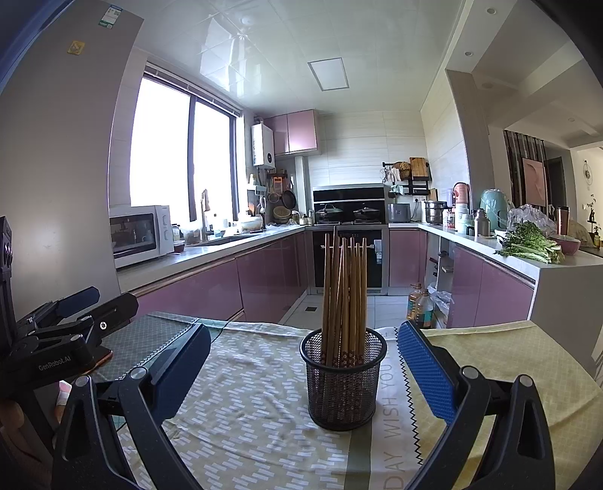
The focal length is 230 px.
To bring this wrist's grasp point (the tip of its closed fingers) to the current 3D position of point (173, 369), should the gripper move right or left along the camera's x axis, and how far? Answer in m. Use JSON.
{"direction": "left", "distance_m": 0.050}

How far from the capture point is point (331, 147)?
274.9 cm

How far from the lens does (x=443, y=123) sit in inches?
64.68

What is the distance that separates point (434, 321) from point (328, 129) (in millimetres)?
2579

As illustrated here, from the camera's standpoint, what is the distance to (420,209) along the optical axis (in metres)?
2.57

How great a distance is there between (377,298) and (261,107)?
2577 mm

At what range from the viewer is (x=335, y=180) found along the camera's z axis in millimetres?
2823

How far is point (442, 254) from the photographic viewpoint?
1.51 meters

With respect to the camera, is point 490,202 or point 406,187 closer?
point 490,202

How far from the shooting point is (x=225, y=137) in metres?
2.21

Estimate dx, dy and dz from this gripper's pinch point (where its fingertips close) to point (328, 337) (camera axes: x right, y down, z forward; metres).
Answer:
(0.028, 0.049, 0.117)

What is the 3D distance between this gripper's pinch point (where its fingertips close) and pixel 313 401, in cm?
14.5

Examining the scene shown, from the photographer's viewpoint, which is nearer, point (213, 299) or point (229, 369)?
point (229, 369)

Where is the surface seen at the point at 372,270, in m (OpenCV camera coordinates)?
(0.747, 0.102, 2.407)

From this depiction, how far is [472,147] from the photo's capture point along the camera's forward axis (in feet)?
4.21

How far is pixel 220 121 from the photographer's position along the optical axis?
2067 mm

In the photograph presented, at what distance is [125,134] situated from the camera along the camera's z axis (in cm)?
90.4

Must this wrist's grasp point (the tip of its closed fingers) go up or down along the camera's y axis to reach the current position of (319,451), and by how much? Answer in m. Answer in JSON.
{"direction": "down", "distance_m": 0.156}

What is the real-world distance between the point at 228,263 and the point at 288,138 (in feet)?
6.91

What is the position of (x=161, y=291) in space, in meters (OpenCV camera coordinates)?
(-0.516, 0.110, 0.728)

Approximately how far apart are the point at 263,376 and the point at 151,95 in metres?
1.98

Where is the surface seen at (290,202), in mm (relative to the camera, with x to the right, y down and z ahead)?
(-167, -760, 2952)

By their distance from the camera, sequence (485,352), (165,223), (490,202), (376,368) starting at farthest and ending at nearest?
(490,202) > (165,223) > (485,352) > (376,368)

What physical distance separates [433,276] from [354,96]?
2094 mm

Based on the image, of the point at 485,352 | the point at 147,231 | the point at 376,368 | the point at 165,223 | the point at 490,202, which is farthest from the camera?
the point at 490,202

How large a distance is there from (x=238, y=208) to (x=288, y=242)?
2.578 feet

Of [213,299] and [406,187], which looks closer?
[213,299]
